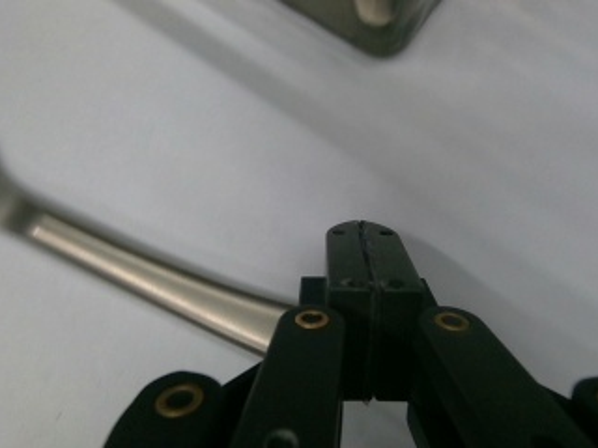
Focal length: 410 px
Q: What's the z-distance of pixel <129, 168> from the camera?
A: About 12.3 centimetres.
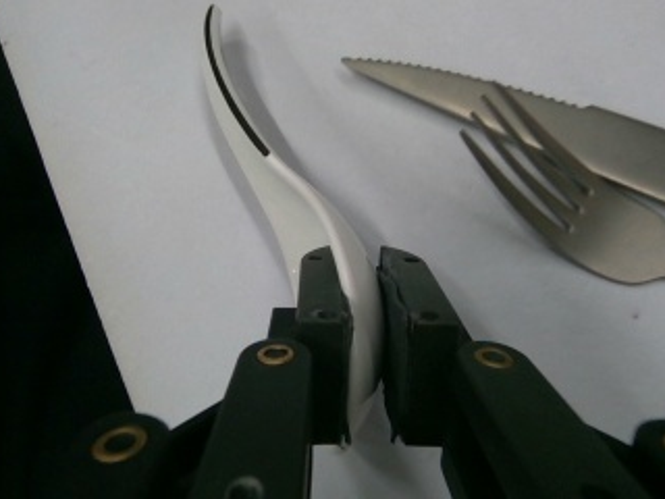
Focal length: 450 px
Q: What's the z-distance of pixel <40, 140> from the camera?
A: About 15.4 centimetres.
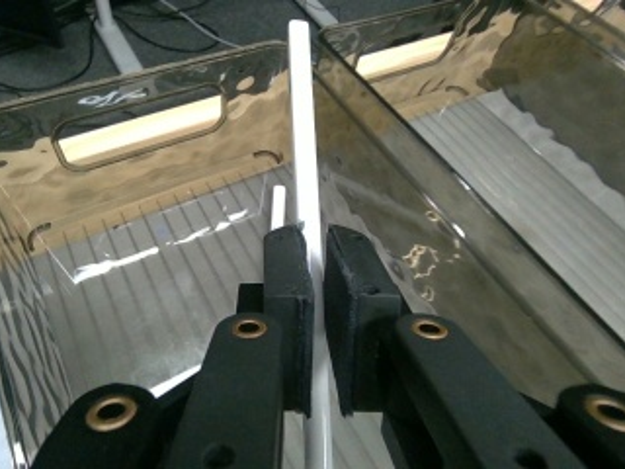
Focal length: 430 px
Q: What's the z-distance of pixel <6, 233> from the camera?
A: About 17.1 centimetres.
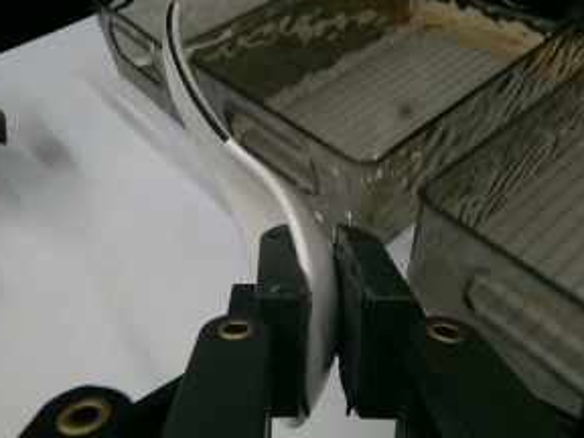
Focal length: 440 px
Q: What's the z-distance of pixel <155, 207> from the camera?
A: About 30.4 centimetres.
